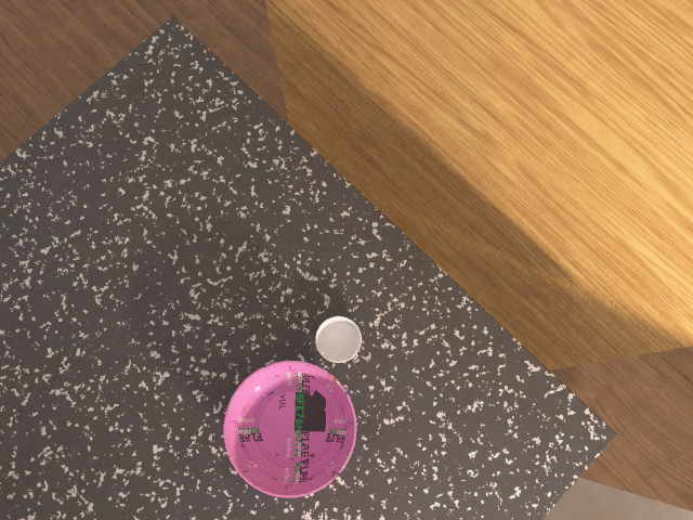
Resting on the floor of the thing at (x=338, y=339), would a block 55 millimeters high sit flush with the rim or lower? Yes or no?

No

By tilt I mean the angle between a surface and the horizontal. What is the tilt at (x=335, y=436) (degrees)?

52 deg

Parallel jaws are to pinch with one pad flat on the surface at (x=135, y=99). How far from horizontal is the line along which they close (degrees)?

90 deg

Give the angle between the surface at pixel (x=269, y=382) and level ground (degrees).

59 deg

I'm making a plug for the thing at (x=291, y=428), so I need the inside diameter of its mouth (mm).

169 millimeters

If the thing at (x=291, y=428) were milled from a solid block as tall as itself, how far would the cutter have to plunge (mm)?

78 millimeters

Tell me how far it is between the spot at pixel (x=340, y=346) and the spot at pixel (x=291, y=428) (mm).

136 millimeters

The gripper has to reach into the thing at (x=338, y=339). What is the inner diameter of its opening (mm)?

63 millimeters

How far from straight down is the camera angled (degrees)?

13 deg

